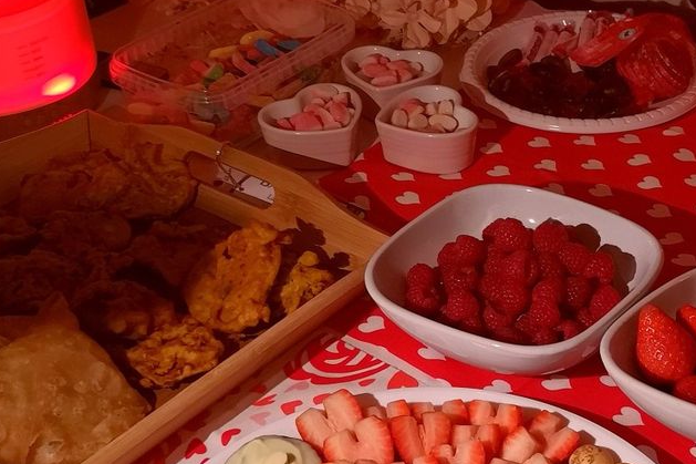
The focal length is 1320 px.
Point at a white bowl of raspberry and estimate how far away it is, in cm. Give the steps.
Pixel: (515, 276)
Edges: (366, 282), (660, 269)
Span in pixels = sqrt((660 - 366)^2 + (282 - 269)^2) = 294 px
Real span ≈ 20.2 cm
Depth = focal length * real span / span in pixels = 1320 * 20.2 / 294 = 90.7 cm
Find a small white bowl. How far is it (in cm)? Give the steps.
Pixel: (474, 222)
Edges: (366, 279), (660, 263)
Span in pixels = sqrt((660 - 366)^2 + (279 - 263)^2) = 294 px
Real span ≈ 21.0 cm
Depth = focal length * real span / span in pixels = 1320 * 21.0 / 294 = 94.3 cm
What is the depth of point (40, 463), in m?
0.791
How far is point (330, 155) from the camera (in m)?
1.113
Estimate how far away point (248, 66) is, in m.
1.155
